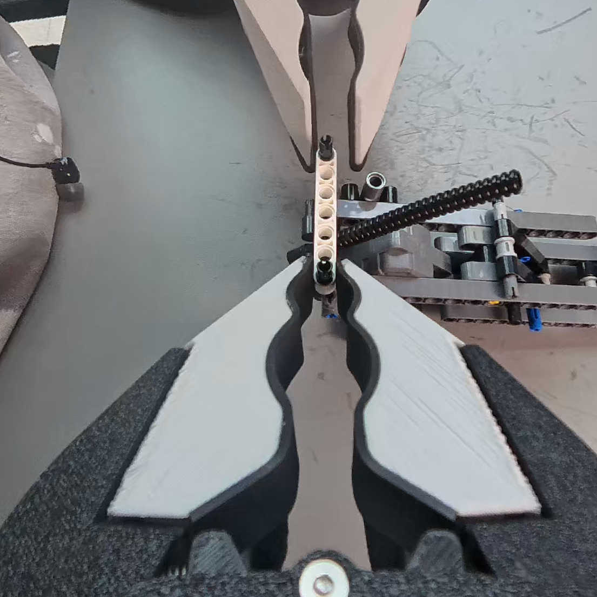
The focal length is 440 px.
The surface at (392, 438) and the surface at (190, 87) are 25.2 cm apart.
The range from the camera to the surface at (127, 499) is 6.7 cm.
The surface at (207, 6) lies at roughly 27.8 cm from the camera.
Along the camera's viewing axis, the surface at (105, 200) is 24.0 cm out.
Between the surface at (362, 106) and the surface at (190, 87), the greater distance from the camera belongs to the surface at (190, 87).
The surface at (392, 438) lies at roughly 7.3 cm from the camera.
